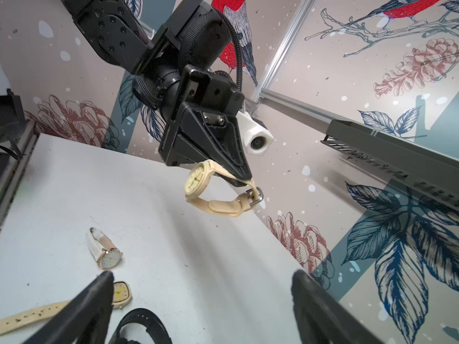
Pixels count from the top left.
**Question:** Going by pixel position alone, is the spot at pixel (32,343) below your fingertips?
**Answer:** yes

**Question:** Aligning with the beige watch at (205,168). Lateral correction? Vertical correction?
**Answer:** right by 0.0 in, then up by 0.6 in

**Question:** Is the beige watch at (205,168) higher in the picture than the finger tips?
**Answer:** yes

